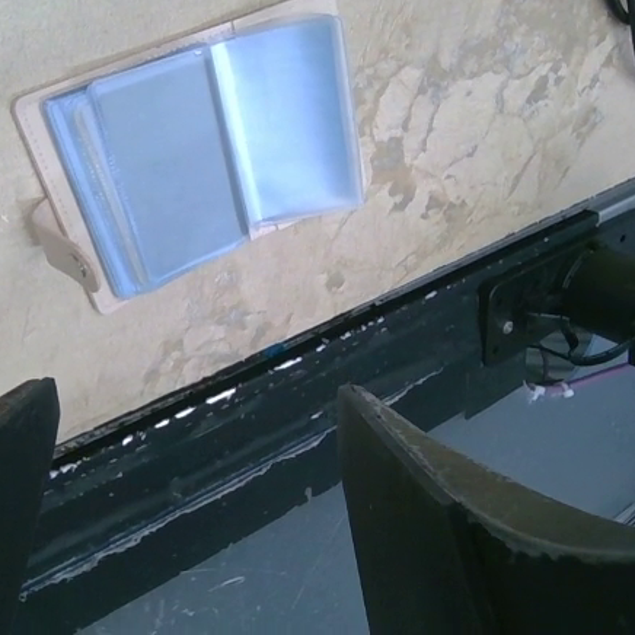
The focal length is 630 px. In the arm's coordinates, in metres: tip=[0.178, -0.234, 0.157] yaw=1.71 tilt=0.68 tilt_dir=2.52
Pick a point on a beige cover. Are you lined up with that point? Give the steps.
Beige cover: at (75, 264)
Spot straight below the gripper: (50, 249)
Offset right in the picture ≈ 0.006 m
Offset up in the picture ≈ -0.004 m
Picture right, in the arm's axes = (cos(yaw), sin(yaw)) = (cos(1.71), sin(1.71)) = (-0.139, 0.990)
Picture up, in the arm's axes = (-sin(yaw), cos(yaw)) = (-0.990, -0.139)
Move = offset right × picture right + offset up × picture up = 0.006 × (-0.139, 0.990) + (-0.004) × (-0.990, -0.139) = (0.003, 0.006) m
New position = tip + move = (0.178, -0.234) + (0.003, 0.006) = (0.181, -0.228) m
Length of the move = √(0.003² + 0.006²) = 0.007 m
Lined up (within 0.02 m)? 0.007 < 0.02, so yes
